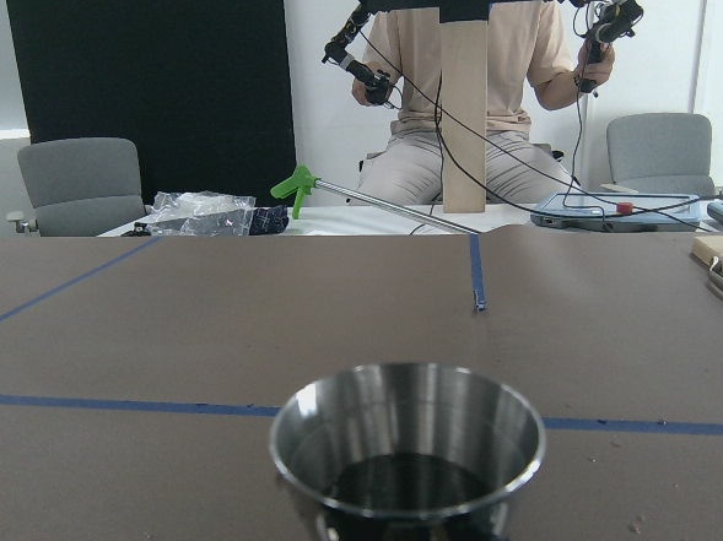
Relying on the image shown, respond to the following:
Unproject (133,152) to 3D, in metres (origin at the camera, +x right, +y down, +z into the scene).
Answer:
(-0.966, -0.499, 2.445)

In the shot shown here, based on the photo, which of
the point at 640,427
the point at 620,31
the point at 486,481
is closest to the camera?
the point at 486,481

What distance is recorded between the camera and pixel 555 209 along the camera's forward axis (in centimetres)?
112.2

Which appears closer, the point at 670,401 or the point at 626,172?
the point at 670,401

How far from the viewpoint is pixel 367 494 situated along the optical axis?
0.118m

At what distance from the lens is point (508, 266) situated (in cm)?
55.5

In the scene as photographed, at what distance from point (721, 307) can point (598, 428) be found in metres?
0.217

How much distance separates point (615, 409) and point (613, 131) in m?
2.197

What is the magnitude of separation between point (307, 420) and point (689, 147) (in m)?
2.592

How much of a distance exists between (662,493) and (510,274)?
30.5 centimetres

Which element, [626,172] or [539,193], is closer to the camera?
[539,193]

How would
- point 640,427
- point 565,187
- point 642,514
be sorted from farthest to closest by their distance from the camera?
1. point 565,187
2. point 640,427
3. point 642,514

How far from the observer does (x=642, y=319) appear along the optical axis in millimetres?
421

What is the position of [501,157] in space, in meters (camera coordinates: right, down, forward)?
(0.384, -0.310, 1.563)

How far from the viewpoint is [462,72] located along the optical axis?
119.6 centimetres

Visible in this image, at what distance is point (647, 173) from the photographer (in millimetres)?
2281

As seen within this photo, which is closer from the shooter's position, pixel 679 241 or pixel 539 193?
pixel 679 241

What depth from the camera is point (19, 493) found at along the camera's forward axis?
27.1cm

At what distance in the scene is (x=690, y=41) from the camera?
2277mm

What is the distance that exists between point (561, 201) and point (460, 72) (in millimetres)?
343

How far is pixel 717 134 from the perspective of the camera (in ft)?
7.805

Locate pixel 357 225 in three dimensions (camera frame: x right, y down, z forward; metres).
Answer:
(-0.008, -0.096, 1.211)

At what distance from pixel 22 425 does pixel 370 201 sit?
85.0cm
